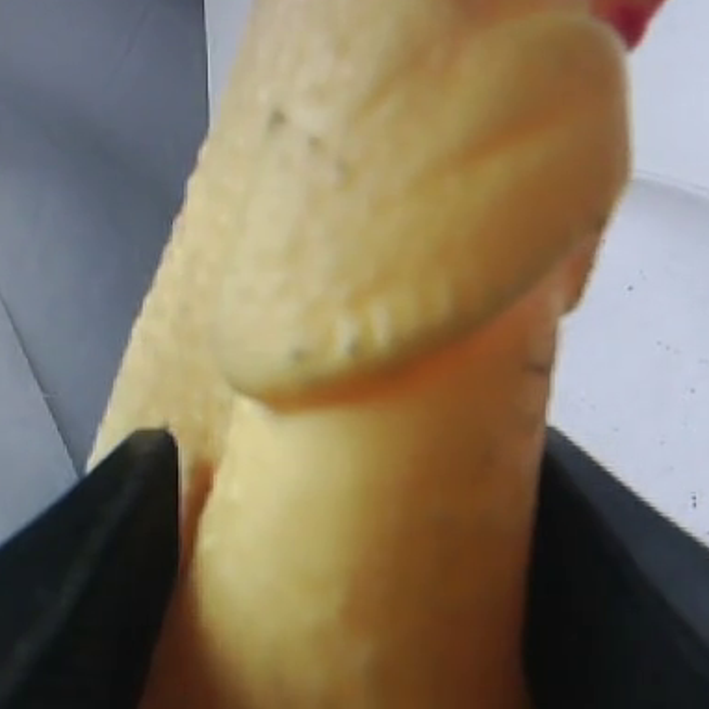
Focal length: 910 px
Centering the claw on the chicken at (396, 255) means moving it 0.2 inches to the right and 1.7 inches up.
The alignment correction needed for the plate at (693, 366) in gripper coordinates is 4.6 inches to the right and 2.3 inches down.
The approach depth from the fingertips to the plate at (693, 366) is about 6.8 inches.
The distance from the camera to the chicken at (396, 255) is 3.4 inches.
